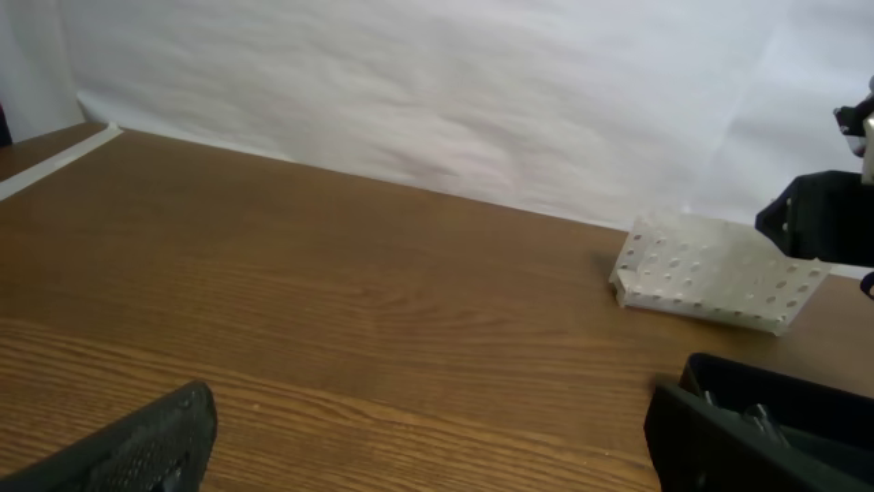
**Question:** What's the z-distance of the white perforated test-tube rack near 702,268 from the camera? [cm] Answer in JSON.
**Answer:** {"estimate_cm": 44.0}

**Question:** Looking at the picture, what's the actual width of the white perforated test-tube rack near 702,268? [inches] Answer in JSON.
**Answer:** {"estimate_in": 4.0}

